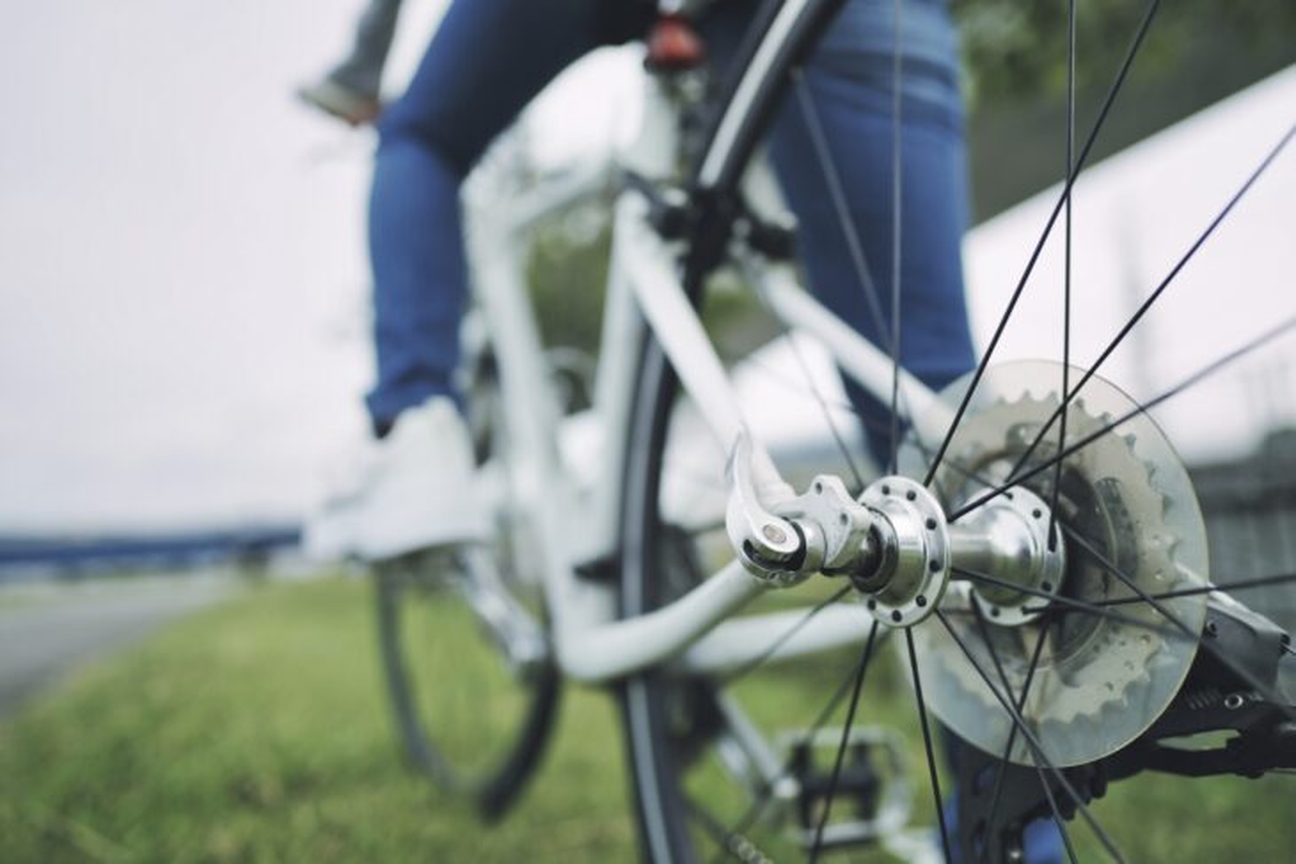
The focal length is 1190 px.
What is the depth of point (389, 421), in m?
1.005
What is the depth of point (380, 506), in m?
0.990
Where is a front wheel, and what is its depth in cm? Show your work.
Position in the image: (462, 682)
Endpoints: (416, 561), (508, 806)
Apparent size = sqrt((508 - 416)**2 + (806 - 561)**2) = 262 px
Actual size ~ 36.0 cm
Depth = focal length * actual size / apparent size = 1190 * 36.0 / 262 = 163.5 cm
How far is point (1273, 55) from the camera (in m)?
1.632
